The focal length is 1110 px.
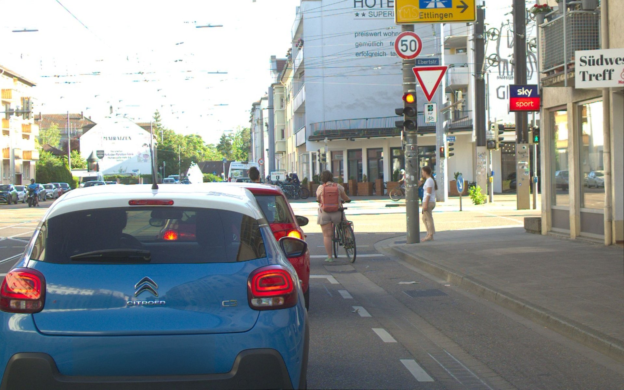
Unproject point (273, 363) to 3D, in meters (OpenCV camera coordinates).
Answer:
(-0.18, 0.86, 5.57)

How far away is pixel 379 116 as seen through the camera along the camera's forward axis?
74.0m

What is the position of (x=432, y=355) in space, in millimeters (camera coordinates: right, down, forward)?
(1075, 1434, 9803)

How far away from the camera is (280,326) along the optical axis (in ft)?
18.7

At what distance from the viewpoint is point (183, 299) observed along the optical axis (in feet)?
18.4

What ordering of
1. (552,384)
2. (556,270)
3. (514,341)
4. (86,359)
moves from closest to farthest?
1. (86,359)
2. (552,384)
3. (514,341)
4. (556,270)

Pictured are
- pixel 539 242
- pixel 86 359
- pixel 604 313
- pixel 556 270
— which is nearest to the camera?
pixel 86 359

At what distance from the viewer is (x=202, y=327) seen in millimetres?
5578

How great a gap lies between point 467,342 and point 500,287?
3.54 metres

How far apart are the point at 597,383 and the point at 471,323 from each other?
134 inches

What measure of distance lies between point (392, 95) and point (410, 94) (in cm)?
121

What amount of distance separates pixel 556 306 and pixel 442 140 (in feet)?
186

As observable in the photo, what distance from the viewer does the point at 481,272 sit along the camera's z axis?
51.7ft

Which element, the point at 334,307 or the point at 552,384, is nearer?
the point at 552,384

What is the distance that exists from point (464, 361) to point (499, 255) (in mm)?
9195

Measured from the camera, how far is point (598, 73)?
17.7 m

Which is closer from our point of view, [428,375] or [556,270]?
[428,375]

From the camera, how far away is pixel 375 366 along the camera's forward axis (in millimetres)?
9099

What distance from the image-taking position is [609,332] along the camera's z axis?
32.2 ft

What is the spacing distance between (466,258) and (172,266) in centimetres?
1307

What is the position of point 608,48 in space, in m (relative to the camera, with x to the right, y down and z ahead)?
(5.10, -2.43, 19.05)

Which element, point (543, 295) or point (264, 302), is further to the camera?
point (543, 295)

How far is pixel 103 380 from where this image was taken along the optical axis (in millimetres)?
5484
